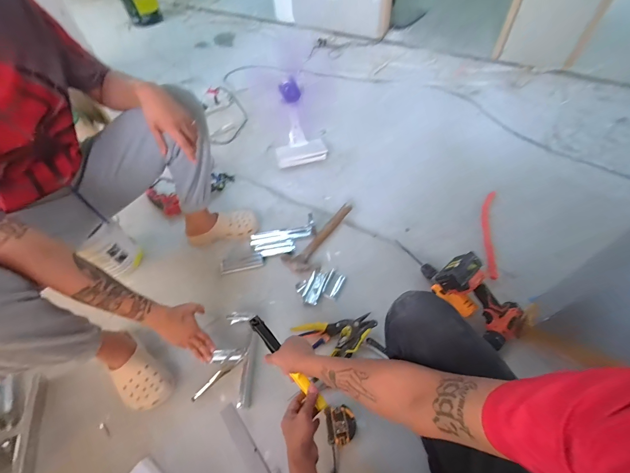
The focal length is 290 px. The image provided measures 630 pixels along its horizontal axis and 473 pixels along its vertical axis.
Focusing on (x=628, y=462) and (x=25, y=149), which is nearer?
(x=628, y=462)

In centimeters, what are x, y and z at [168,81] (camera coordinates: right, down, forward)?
(-85.1, -90.0, 173.3)

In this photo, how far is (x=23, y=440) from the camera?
2.202 feet

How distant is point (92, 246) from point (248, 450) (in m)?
0.693

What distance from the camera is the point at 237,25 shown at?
2.169 meters

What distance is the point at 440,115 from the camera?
149.1cm

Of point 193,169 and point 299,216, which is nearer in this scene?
point 193,169

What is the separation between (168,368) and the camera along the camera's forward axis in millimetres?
783

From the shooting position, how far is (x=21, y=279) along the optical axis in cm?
53.0

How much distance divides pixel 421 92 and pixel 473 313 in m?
1.169

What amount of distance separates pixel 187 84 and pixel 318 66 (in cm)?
77.6

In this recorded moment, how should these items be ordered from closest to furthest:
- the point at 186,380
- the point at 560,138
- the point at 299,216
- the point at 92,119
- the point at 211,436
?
the point at 211,436, the point at 186,380, the point at 299,216, the point at 560,138, the point at 92,119

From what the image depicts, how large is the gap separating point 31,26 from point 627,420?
943 mm

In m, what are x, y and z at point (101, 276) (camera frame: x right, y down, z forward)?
(-0.439, 0.083, 0.604)

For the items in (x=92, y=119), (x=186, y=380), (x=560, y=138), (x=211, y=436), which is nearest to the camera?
(x=211, y=436)

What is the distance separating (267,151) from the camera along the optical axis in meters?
1.337

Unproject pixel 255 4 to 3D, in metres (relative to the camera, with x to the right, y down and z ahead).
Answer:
(-0.445, -1.732, 2.224)

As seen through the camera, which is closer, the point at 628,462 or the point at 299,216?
the point at 628,462

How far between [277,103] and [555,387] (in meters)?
1.537

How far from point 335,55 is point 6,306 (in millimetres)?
1889

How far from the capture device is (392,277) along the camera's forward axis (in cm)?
87.1

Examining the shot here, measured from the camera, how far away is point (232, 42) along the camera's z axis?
6.615ft

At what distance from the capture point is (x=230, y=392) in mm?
750
